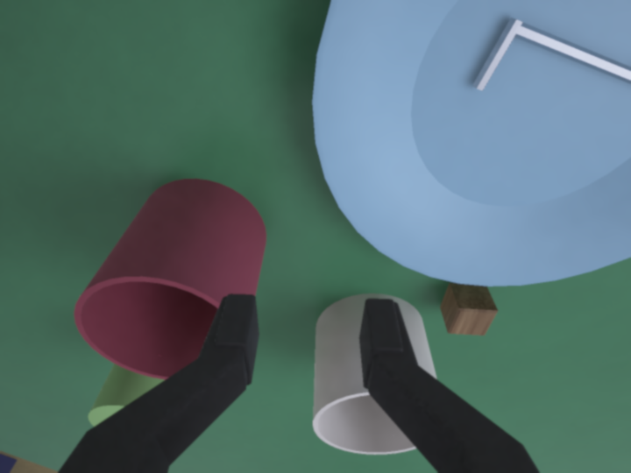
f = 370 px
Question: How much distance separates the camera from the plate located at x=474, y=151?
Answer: 8.0 inches

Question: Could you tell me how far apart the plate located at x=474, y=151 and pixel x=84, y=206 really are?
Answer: 9.3 inches

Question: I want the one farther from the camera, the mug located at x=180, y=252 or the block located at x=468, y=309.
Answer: the block

